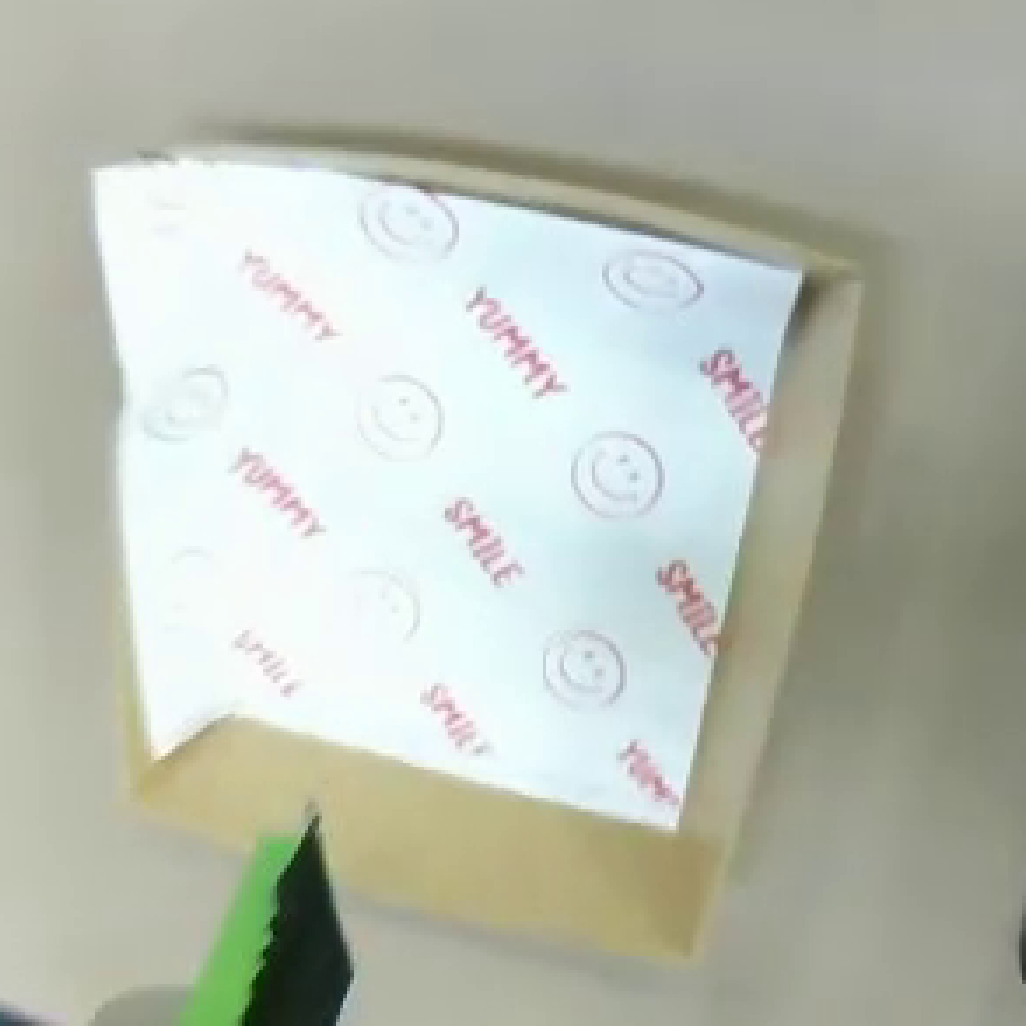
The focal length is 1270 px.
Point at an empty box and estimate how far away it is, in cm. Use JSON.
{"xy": [460, 481], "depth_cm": 25.1}
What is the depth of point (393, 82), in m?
0.228
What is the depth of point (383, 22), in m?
0.225
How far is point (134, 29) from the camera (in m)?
0.232
